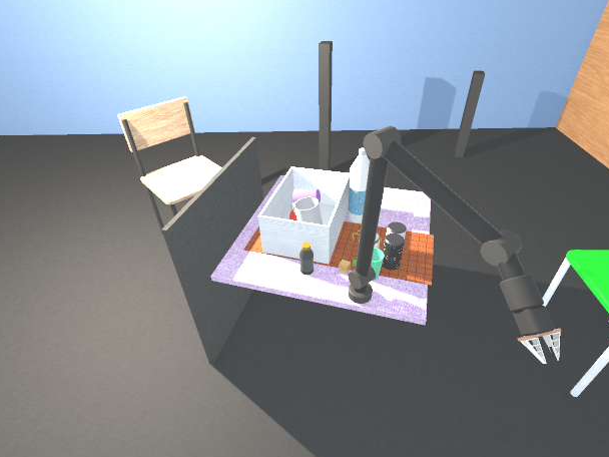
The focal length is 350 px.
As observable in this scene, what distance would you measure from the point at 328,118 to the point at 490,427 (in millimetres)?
2159

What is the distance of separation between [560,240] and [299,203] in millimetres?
1931

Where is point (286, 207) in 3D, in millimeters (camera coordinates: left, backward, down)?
(77, -1540, -90)

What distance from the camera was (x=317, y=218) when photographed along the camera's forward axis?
1293mm

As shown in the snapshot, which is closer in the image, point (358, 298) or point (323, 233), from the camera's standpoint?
point (358, 298)

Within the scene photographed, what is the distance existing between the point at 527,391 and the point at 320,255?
1113mm

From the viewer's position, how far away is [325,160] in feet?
9.625

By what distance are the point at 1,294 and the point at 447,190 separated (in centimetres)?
251.6

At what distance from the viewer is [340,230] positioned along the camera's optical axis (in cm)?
143.4

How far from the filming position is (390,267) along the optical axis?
1246mm

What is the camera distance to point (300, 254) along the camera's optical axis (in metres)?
1.214

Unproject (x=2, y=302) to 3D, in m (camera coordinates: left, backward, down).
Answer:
(1.744, -2.024, 0.424)

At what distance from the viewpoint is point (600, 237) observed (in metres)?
2.306

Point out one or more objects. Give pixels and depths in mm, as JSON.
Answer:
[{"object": "can", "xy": [393, 251], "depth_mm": 1200}, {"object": "mug", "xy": [308, 213], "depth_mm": 1267}, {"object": "bottle", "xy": [307, 259], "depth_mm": 1210}]

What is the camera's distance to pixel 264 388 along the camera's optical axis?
1.570 m

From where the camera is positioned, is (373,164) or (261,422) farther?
(261,422)

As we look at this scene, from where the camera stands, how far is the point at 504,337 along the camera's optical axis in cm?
173.9

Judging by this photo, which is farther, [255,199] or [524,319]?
[255,199]
